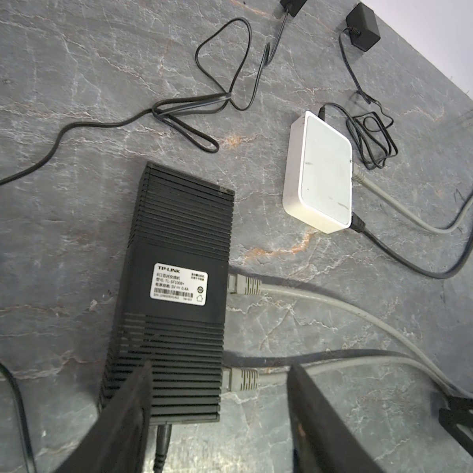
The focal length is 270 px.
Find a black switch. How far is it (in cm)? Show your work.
Location: (174, 229)
Edge pixels: (115, 310), (224, 330)
Span in the image = √((224 - 115)² + (330 - 310)²) = 111 px
Real span ≈ 6.8 cm
Distance from the camera = focal length × real span / span in the image = 270 × 6.8 / 111 = 16.5 cm
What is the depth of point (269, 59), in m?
0.299
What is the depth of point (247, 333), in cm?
20.8
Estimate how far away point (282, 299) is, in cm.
23.2
